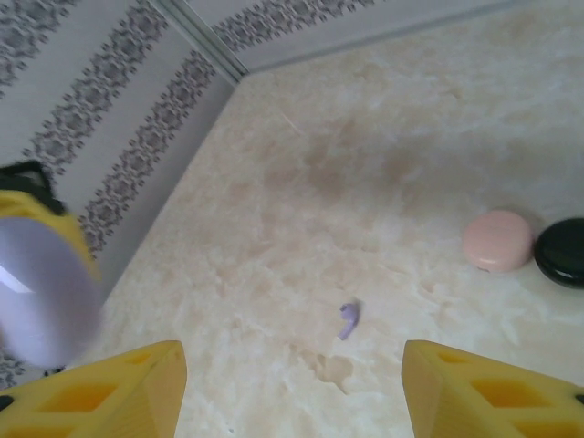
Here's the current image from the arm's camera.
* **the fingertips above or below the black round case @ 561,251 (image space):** below
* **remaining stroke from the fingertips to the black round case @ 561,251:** 133 mm
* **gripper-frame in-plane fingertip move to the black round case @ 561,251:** 178 mm right; 46 mm down
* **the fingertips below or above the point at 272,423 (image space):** above
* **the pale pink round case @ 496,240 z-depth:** 264 mm
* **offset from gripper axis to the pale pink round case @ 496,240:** 151 mm right; 54 mm down
